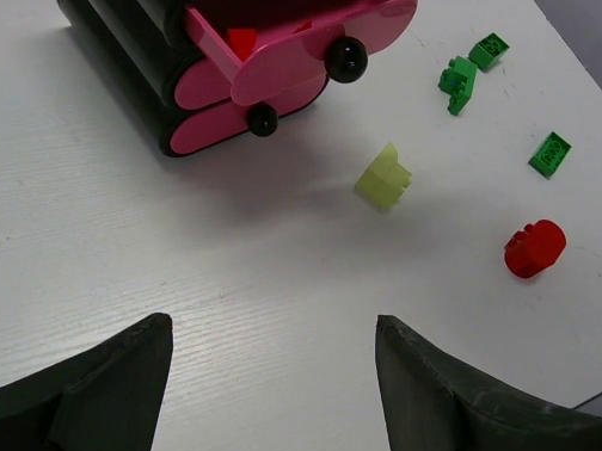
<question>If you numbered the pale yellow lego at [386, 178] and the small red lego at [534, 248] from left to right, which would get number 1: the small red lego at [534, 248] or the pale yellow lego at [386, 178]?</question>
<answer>the pale yellow lego</answer>
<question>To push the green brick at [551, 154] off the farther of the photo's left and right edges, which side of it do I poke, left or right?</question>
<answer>right</answer>
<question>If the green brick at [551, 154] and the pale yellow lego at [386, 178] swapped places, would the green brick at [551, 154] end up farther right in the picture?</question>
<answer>no</answer>
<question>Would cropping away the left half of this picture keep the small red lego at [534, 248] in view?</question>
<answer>yes</answer>
